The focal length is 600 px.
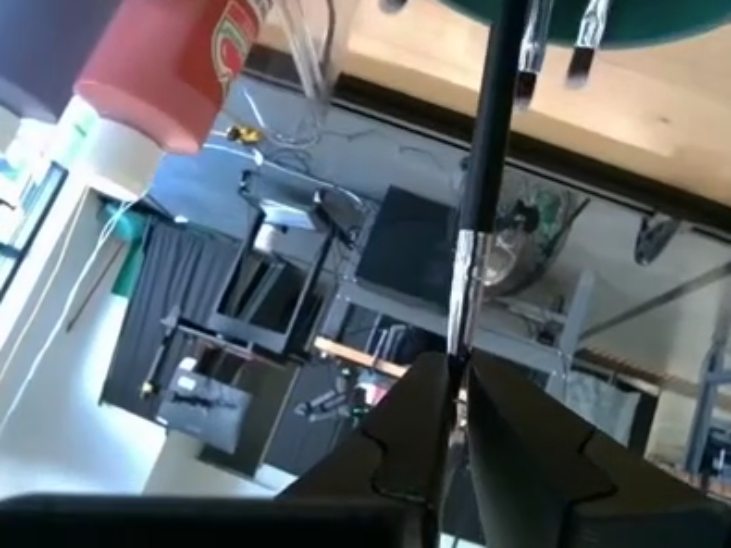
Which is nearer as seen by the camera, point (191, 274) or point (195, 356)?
point (195, 356)

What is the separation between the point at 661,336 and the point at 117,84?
3.824 meters

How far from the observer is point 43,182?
460.5 cm

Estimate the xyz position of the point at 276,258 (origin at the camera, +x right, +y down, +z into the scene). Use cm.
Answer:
(-52.2, -9.3, 359.7)

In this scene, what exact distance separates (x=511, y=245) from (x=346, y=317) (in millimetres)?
1421

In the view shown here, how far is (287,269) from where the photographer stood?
3550mm

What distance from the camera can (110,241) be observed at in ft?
16.651

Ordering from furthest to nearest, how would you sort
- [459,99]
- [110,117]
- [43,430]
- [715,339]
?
[43,430] > [715,339] > [459,99] > [110,117]

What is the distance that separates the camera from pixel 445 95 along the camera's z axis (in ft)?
1.303

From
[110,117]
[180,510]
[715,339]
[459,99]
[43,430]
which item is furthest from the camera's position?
[43,430]

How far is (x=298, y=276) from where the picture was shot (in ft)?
11.601

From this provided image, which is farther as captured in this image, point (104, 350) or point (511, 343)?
point (104, 350)

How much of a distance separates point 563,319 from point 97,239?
3.687m

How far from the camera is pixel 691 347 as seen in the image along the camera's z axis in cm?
349.8

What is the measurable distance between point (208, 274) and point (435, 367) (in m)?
4.908

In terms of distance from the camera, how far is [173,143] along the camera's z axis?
0.762 feet

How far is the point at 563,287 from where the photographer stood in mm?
3225

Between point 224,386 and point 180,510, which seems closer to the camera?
point 180,510

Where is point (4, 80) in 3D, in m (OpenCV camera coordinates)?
(-0.146, -0.078, 0.249)

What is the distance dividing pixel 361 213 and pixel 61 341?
290.9 centimetres

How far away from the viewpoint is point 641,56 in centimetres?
29.4

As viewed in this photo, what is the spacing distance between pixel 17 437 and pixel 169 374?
207.1 centimetres

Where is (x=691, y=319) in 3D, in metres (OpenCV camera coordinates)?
(1.733, 0.241, 3.083)
